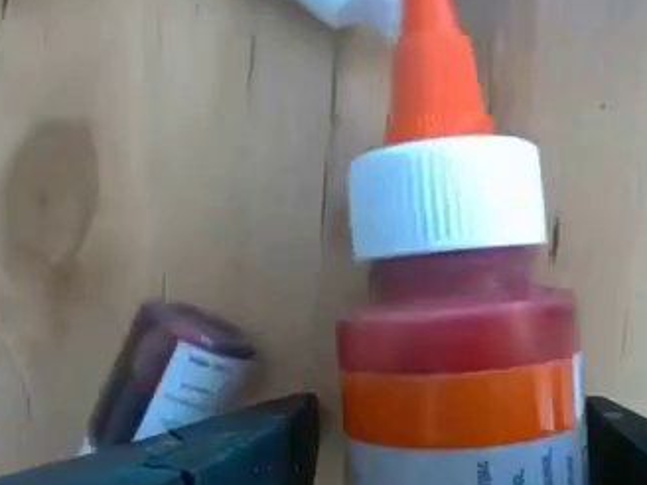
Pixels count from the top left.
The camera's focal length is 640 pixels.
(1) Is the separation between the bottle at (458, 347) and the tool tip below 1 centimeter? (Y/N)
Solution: N
